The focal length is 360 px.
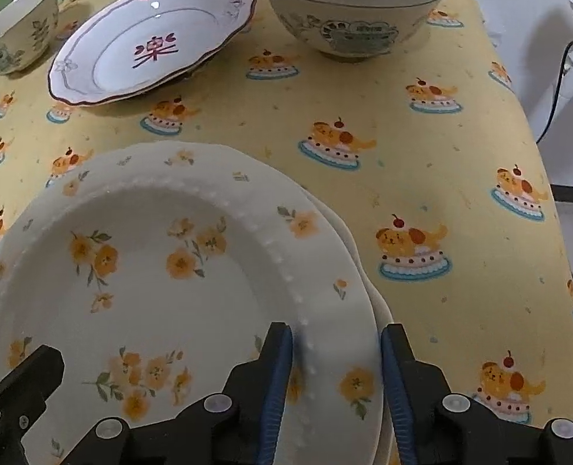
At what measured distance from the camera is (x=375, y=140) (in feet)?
0.671

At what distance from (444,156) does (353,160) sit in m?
0.055

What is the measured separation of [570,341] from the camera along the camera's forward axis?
142 mm

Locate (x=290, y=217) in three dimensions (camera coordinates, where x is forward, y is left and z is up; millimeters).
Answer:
(141, -2, 6)

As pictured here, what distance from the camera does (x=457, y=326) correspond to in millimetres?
154

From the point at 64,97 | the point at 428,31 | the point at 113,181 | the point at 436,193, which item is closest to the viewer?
the point at 113,181

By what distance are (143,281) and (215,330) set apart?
43mm

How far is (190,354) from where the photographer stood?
14.9 centimetres

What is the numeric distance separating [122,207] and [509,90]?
0.269 m

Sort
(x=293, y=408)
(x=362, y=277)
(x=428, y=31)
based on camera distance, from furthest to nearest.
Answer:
(x=428, y=31) > (x=362, y=277) > (x=293, y=408)

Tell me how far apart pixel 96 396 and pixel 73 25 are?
0.403 meters

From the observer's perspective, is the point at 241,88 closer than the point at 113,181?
No

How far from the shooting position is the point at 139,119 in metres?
0.231

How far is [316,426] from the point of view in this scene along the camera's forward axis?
0.355 ft

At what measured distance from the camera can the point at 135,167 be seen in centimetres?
15.9

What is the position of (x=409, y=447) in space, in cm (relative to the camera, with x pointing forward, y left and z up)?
(6.7, -2.6, -4.8)

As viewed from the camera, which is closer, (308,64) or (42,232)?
(42,232)

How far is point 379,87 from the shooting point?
0.224 meters

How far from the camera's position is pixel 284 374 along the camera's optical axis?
3.85 inches

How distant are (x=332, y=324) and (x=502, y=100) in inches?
8.27

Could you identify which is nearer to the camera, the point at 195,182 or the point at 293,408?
the point at 293,408

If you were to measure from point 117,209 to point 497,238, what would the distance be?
19.4cm

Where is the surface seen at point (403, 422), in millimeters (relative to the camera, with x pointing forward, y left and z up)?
(75, -27, -46)
